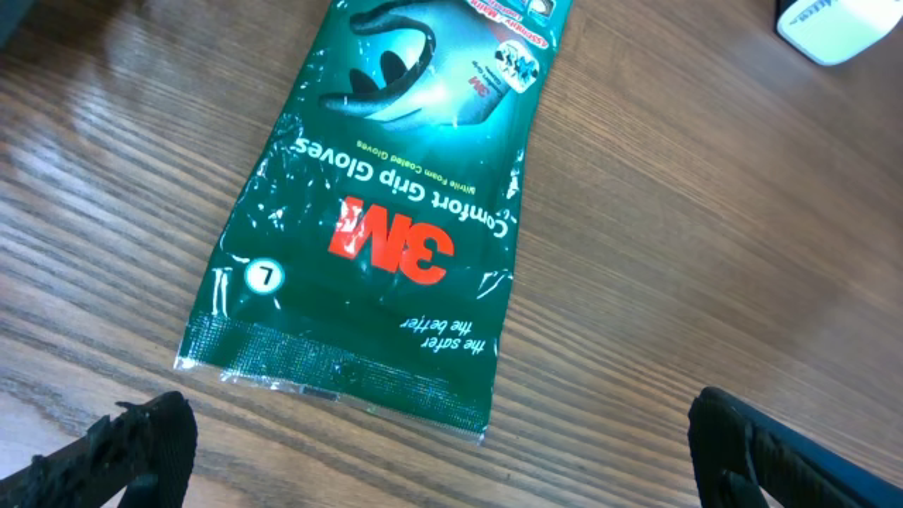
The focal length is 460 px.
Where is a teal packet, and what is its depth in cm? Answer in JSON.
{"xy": [356, 289], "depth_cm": 20.9}
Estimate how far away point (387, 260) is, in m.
0.216
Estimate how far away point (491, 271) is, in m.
0.235
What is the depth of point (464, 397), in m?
0.221
